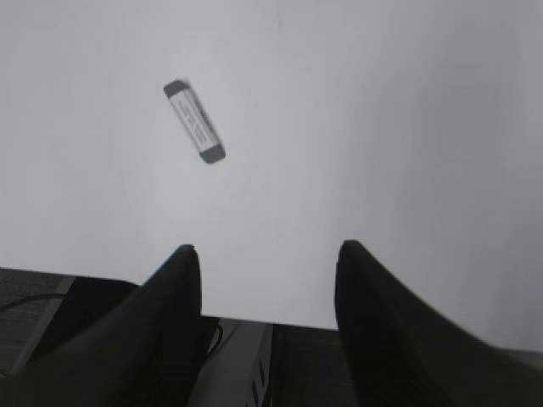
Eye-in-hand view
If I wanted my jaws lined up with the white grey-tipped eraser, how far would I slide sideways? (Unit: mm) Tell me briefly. That's 50 millimeters to the left.
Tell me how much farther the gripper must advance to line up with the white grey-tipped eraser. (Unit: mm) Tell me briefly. Close to 190 millimeters.
